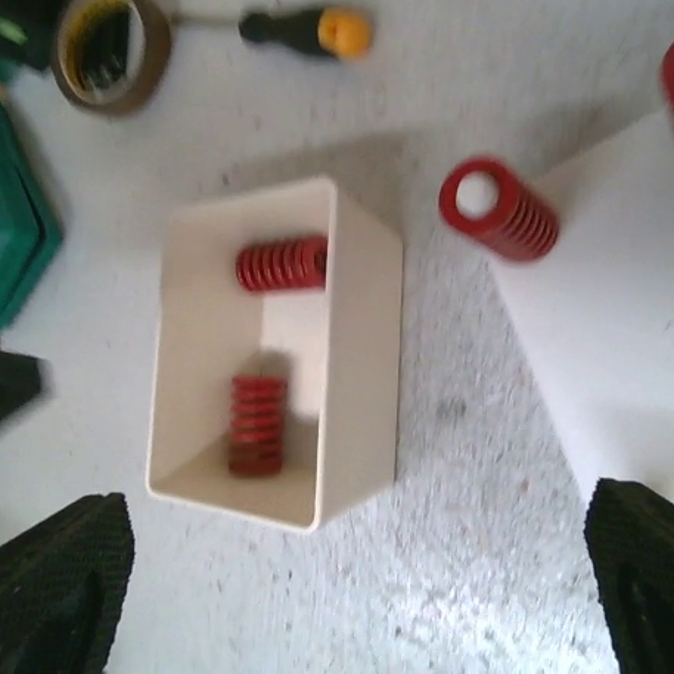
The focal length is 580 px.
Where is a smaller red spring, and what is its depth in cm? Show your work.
Position in the image: (292, 264)
Endpoints: (280, 242), (284, 289)
Size in the image = sqrt((284 - 280)^2 + (289 - 242)^2) = 47 px
True size ≈ 2.5 cm
Distance from the camera = focal length * true size / size in the image = 580 * 2.5 / 47 = 30.9 cm
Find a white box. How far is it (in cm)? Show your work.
Position in the image: (332, 338)
Endpoints: (268, 522), (284, 186)
Size in the image = sqrt((284 - 268)^2 + (522 - 186)^2) = 336 px
True size ≈ 14.5 cm
Distance from the camera = focal length * true size / size in the image = 580 * 14.5 / 336 = 25.0 cm
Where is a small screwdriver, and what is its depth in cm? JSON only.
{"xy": [328, 31], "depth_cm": 30.6}
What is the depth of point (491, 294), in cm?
26.7
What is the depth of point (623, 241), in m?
0.235
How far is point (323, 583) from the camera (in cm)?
29.9
